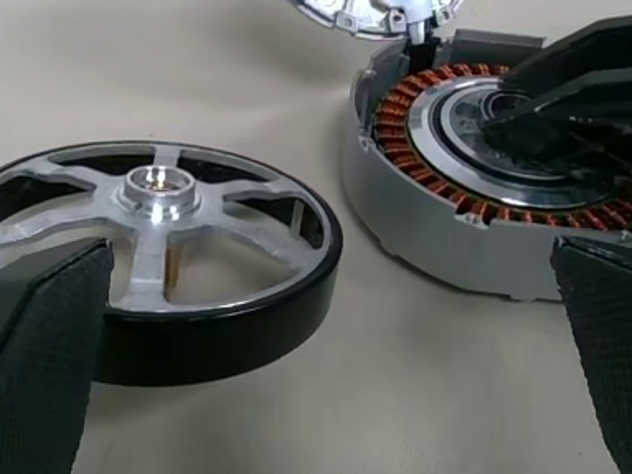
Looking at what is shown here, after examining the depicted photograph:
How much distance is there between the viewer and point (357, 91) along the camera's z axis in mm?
182

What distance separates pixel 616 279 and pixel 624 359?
0.033ft

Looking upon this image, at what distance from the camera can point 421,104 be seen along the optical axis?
18.6cm

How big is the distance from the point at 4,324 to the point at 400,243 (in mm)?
116

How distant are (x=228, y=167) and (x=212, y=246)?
0.022 metres

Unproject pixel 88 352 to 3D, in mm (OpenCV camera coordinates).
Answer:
(-32, 16, 91)

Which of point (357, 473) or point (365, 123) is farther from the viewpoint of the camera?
point (365, 123)

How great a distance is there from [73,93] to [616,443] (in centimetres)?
19.0

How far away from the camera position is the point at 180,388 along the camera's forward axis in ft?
0.454

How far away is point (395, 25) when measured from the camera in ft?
0.637

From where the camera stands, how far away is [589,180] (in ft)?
0.548

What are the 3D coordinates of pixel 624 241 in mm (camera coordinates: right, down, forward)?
(72, 1, 157)

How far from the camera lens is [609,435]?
90 millimetres

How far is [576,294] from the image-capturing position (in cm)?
9.9

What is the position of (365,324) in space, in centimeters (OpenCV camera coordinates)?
(1.2, 2.1, 15.7)

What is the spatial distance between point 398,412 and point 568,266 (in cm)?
5.5

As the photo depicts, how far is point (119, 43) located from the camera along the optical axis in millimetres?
237

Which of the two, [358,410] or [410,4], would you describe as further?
[410,4]

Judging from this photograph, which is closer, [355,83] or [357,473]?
[357,473]

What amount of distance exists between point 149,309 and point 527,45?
5.99 inches

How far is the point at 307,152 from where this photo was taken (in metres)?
0.206
